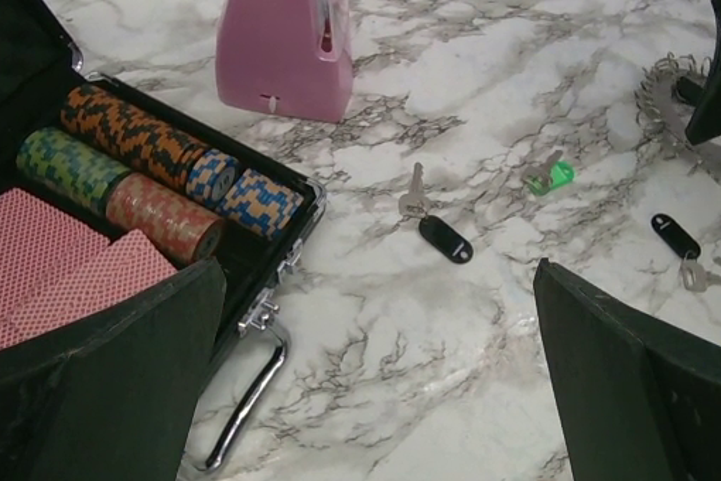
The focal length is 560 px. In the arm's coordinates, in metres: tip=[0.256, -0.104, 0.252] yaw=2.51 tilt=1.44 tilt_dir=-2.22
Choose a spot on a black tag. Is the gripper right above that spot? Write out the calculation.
Black tag: pixel (436, 229)
Where the gripper would land: (331, 438)
Offset right in the image ≈ 0.070 m
Offset up in the image ≈ 0.154 m
Image right, in the arm's axes = (cos(yaw), sin(yaw)) = (cos(2.51), sin(2.51)) = (-0.807, 0.590)
Image up, in the arm's axes = (-sin(yaw), cos(yaw)) = (-0.590, -0.807)
Move = offset right * image right + offset up * image up = 0.070 * (-0.807, 0.590) + 0.154 * (-0.590, -0.807) = (-0.147, -0.083) m
Goal = tip + move = (0.256, -0.104) + (-0.147, -0.083) = (0.109, -0.187) m
Length of the move = sqrt((-0.147)^2 + (-0.083)^2) = 0.169 m
Lined up (within 0.02 m)? 0.169 >= 0.02, so no
